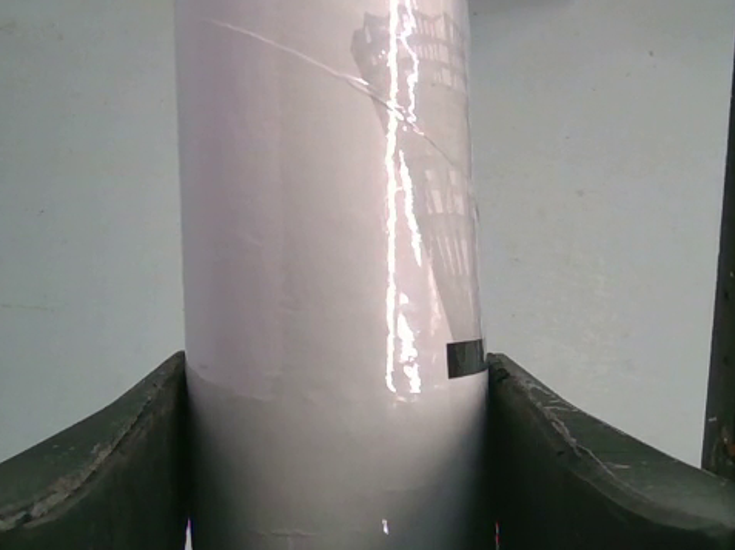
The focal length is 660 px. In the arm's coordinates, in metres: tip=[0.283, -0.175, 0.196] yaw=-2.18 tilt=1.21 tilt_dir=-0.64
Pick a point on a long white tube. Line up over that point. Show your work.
Long white tube: pixel (327, 202)
Going straight down, the gripper lands at: (344, 367)
Gap right in the picture ≈ -0.007 m
Gap up in the picture ≈ 0.017 m
Picture right, in the arm's axes = (cos(yaw), sin(yaw)) = (cos(-2.18), sin(-2.18)) = (-0.572, -0.820)
Picture up, in the arm's axes = (-sin(yaw), cos(yaw)) = (0.820, -0.572)
Move = gap right * picture right + gap up * picture up = -0.007 * (-0.572, -0.820) + 0.017 * (0.820, -0.572) = (0.018, -0.004) m
Target = tip + move = (0.283, -0.175) + (0.018, -0.004) = (0.301, -0.179) m
Length of the move = sqrt(0.018^2 + (-0.004)^2) = 0.018 m
Already lined up (within 0.02 m)? 0.018 < 0.02, so yes
